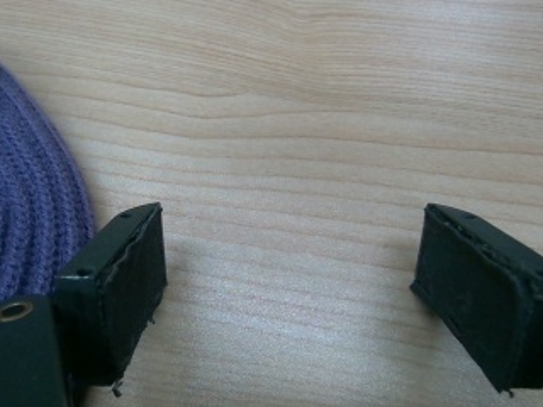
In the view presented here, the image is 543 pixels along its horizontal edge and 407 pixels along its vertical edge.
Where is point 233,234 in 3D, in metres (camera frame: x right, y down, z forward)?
(-0.011, 0.009, 0.109)

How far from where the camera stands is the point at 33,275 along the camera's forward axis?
0.296 feet

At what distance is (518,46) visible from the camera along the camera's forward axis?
0.477 ft

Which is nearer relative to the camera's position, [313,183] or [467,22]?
[313,183]

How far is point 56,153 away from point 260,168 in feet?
0.215

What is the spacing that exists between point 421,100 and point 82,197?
11.9cm

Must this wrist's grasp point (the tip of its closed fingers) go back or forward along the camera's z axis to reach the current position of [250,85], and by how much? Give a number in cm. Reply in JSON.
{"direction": "forward", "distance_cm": 2.3}

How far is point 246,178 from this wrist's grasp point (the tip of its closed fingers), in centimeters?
2.0

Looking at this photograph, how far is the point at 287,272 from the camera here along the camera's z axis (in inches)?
4.10

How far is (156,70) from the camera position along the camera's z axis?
0.452ft

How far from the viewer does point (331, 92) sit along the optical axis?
0.440 feet

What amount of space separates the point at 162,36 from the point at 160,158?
0.059 m

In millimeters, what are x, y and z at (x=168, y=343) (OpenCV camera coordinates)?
(-27, 36, 95)

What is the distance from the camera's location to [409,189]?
0.384ft

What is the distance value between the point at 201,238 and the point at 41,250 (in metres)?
0.042

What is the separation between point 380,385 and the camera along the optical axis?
0.302 feet

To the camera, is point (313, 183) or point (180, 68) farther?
point (180, 68)

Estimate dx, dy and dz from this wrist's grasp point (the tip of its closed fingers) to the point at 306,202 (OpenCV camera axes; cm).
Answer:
(0.6, -0.7, 0.1)

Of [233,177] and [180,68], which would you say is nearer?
[233,177]

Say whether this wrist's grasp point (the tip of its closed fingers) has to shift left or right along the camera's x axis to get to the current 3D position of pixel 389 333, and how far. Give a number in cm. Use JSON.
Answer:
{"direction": "right", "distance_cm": 2.6}

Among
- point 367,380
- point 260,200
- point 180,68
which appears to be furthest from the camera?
point 180,68

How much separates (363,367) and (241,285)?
38 mm

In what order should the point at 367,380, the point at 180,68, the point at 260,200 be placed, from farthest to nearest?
the point at 180,68 > the point at 260,200 > the point at 367,380

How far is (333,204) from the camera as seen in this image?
114 mm

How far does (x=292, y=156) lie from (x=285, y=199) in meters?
0.016

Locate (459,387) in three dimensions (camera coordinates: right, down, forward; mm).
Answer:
(46, 45, 92)

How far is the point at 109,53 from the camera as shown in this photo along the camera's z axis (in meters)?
0.141
